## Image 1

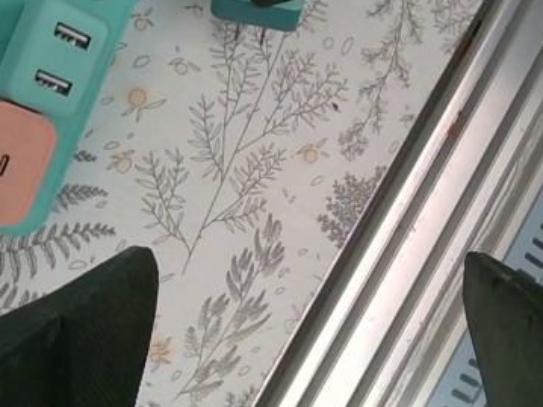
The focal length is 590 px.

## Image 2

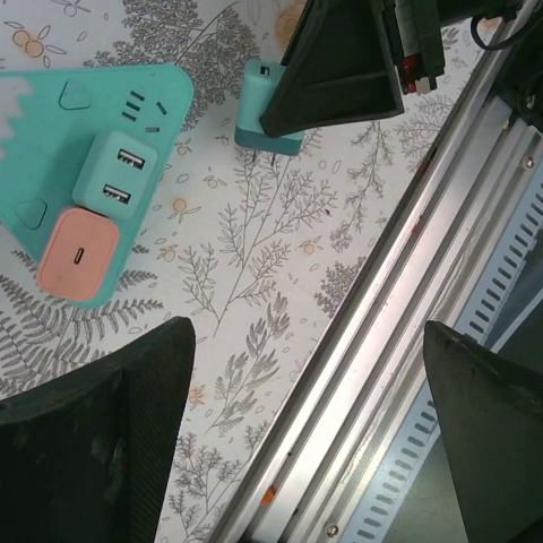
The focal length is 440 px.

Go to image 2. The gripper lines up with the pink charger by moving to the left.
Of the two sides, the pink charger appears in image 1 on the left.
